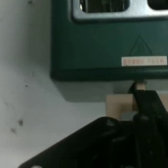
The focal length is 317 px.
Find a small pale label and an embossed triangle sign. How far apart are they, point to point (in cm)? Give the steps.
Small pale label: pixel (144, 61), depth ≈ 21.2 cm
Embossed triangle sign: pixel (140, 46), depth ≈ 21.4 cm
Gap in the image plane ≈ 1.0 cm
Depth gap = 21.4 - 21.2 = 0.2 cm
Total distance = √(gap in the image plane² + depth gap²) = √(1.0² + 0.2²) = 1.0 cm
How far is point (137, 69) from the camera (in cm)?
21.2
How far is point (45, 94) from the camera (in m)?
0.36
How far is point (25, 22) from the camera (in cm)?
38.9
